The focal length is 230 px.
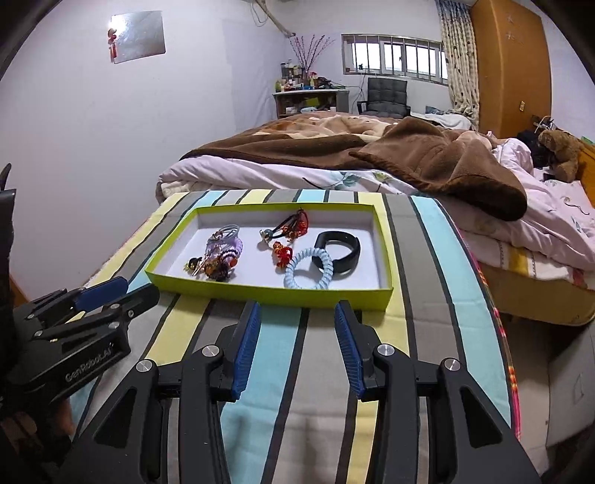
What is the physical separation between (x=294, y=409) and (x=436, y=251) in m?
0.25

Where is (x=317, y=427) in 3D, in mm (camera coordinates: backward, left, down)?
(-133, -16, 133)

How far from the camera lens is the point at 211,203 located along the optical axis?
1.356 feet

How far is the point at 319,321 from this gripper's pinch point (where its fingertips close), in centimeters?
9.0

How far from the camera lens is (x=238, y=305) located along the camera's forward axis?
23.3 cm

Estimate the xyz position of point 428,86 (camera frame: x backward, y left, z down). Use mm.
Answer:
(-1679, -1427, -1756)

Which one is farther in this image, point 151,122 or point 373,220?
point 151,122

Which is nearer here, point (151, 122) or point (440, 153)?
point (440, 153)

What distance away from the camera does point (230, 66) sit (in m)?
1.44

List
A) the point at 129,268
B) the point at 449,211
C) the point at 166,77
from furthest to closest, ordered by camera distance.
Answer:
the point at 166,77 → the point at 449,211 → the point at 129,268

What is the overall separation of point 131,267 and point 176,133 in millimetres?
1386

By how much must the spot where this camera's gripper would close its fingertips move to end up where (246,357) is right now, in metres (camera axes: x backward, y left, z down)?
(0.044, 0.021, 0.008)

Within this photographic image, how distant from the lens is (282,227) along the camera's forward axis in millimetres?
317

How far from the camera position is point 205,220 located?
355 mm

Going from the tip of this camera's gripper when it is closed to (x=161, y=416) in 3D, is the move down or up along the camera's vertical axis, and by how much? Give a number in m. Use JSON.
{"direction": "down", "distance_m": 0.021}

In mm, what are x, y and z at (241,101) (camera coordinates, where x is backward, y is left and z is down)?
(-1717, 495, -1351)

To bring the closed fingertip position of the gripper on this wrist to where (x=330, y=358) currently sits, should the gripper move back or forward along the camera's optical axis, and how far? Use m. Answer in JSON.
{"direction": "forward", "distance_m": 0.050}

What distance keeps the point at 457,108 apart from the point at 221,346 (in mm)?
2689

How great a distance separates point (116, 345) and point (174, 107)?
1645 millimetres

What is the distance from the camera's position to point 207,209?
0.34 meters

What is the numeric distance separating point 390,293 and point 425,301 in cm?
5.6

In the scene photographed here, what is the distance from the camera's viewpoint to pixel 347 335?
0.09m

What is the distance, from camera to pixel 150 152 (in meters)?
1.13

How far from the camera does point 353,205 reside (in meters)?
0.31

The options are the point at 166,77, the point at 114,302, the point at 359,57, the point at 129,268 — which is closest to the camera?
the point at 114,302

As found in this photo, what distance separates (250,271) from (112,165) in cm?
127.9

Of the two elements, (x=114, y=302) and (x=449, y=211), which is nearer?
(x=114, y=302)
